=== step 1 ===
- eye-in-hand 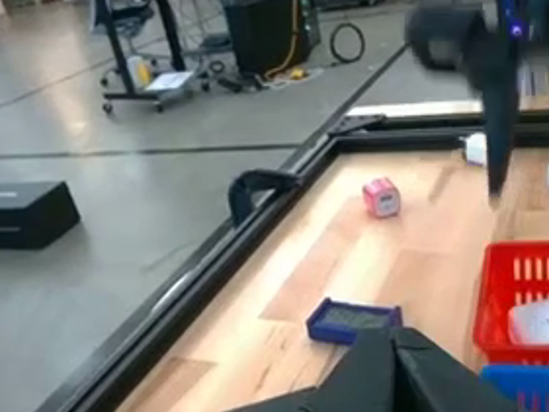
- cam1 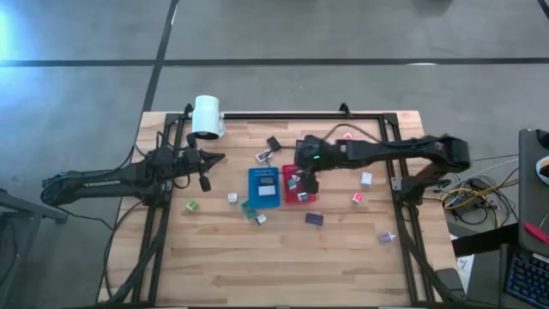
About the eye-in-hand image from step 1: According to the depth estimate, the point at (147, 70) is 449.0 cm from the camera.
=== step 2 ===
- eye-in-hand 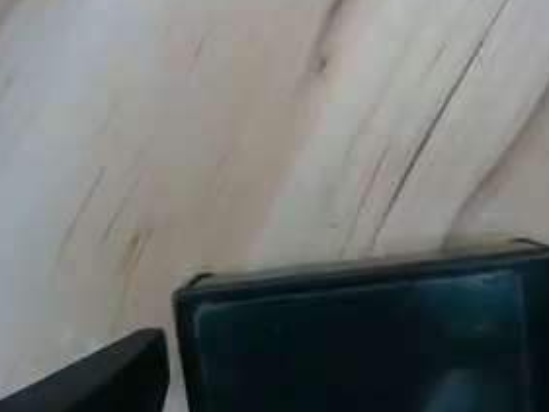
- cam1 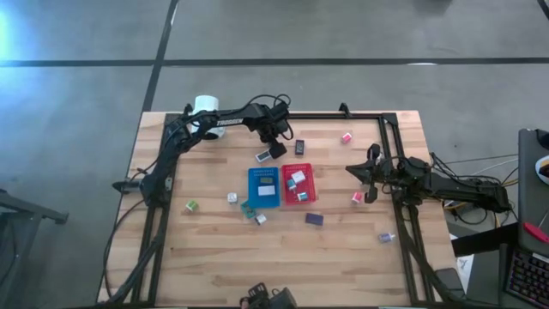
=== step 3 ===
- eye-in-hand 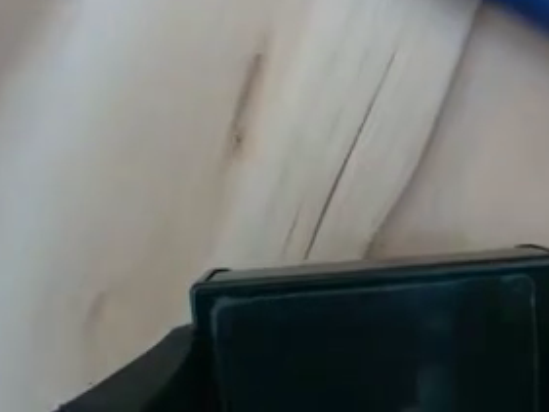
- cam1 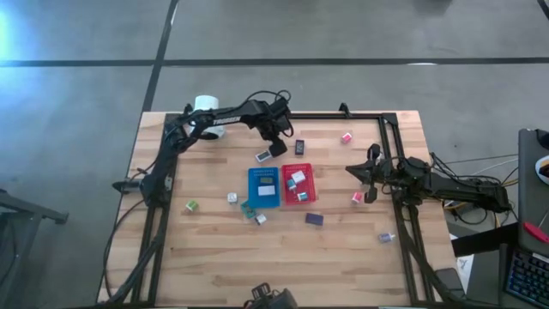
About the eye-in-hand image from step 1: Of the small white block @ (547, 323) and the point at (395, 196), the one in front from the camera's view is the small white block @ (547, 323).
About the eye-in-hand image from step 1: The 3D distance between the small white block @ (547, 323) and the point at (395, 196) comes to 25.9 cm.
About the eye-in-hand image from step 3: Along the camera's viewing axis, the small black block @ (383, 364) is 9.3 cm out.
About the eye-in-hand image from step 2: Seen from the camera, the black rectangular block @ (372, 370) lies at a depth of 9.5 cm.
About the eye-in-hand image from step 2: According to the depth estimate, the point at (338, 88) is 10.7 cm from the camera.
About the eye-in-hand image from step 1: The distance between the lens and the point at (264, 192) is 69.4 cm.
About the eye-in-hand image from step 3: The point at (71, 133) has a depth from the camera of 13.2 cm.
